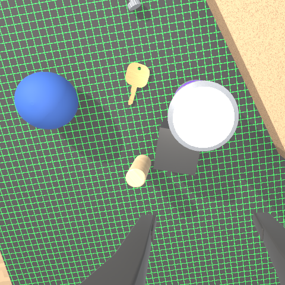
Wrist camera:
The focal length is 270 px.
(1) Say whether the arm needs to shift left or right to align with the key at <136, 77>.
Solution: left
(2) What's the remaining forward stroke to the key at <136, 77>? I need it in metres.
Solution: about 0.196m
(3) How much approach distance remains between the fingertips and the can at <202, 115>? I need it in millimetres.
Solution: about 64mm
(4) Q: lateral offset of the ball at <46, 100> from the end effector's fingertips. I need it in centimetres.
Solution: 14.7cm left
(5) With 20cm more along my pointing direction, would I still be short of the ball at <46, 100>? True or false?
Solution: false
